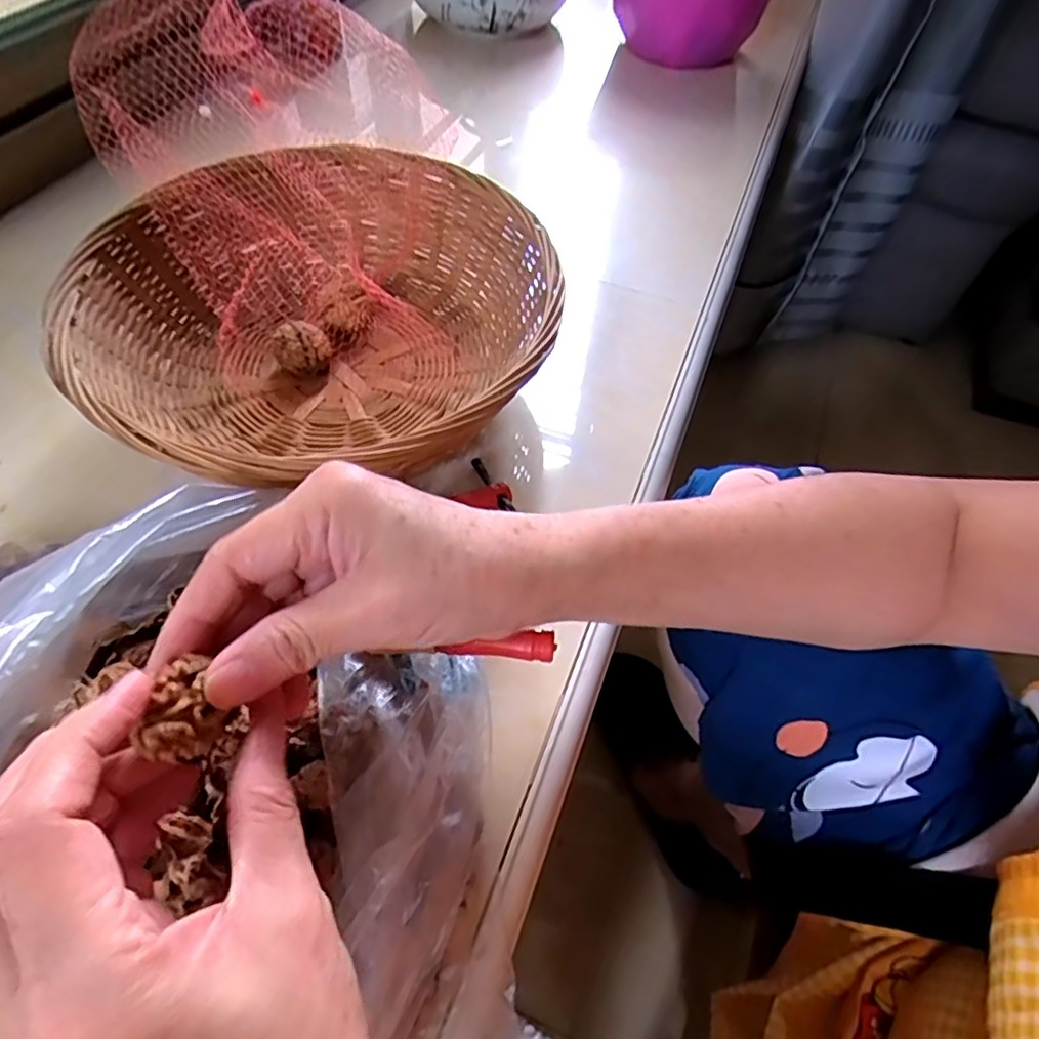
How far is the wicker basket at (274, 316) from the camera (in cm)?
37.3
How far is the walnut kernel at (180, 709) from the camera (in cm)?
18.8
